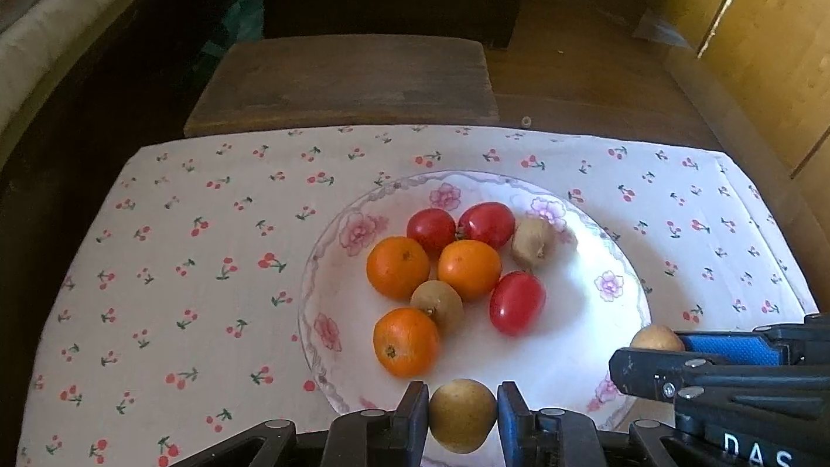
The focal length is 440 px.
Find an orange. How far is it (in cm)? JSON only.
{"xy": [398, 262], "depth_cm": 22.3}
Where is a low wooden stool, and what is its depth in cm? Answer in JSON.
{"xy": [340, 79], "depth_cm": 35.1}
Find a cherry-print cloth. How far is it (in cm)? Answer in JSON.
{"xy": [170, 347], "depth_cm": 20.6}
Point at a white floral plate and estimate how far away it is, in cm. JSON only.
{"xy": [597, 304], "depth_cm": 25.0}
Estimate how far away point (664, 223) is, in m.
0.32
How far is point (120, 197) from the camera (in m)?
0.26
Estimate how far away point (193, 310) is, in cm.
22.2
